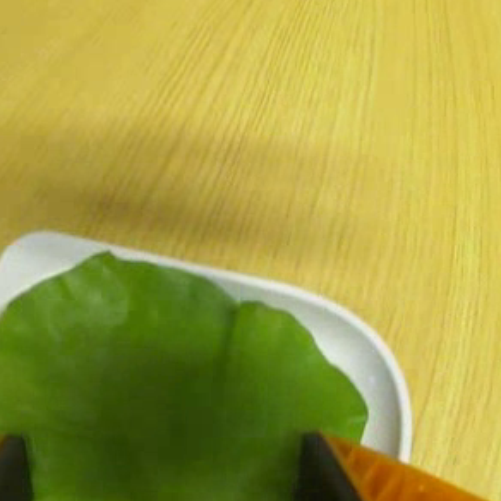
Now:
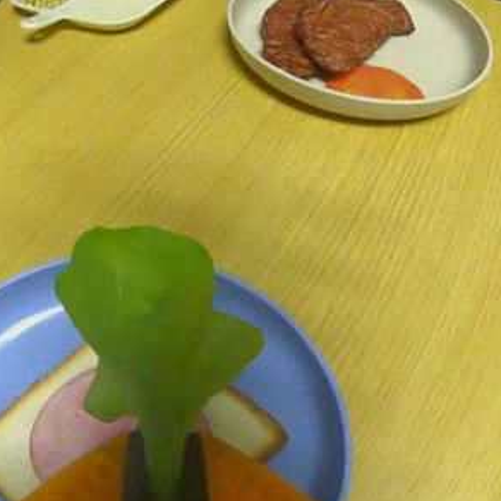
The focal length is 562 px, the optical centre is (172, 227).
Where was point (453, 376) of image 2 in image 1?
[48, 89]
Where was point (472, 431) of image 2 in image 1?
[68, 132]
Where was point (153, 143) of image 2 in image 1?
out of view
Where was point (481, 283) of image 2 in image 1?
[94, 21]
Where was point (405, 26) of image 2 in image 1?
out of view
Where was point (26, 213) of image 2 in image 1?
out of view
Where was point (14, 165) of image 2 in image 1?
out of view
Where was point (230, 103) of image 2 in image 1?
out of view
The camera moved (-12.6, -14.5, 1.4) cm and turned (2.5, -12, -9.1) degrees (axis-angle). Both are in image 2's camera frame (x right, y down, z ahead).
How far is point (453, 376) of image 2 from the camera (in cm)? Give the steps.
Match in image 1: (48, 89)
Lens distortion: too large to triangulate
Depth by eye ≈ 23.4 cm
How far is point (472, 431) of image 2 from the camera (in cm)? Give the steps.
Match in image 1: (68, 132)
Lens distortion: too large to triangulate
Depth by eye ≈ 21.6 cm
